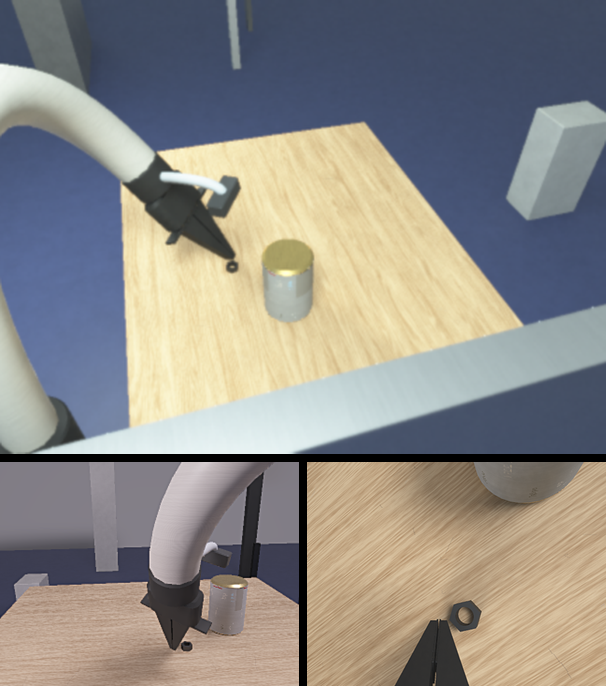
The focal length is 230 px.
> depth from camera for the nut at (457, 619)
A rough figure will do.
160mm
> Guess how far point (450, 560) is from the lens. A rough figure will do.
172mm
> Point (580, 496) and point (345, 494): which is further from the camera?
point (345, 494)
> Give me the range from the camera to point (356, 488). A rough figure will do.
193mm
> Which sits in front relative to the camera, point (510, 478) or point (410, 613)?
point (510, 478)
> Guess how far point (425, 540) is from the lens. A rough figure will do.
177mm
> Using depth, how far is the nut at (457, 619) from point (425, 540)? A rough figure will do.
65mm
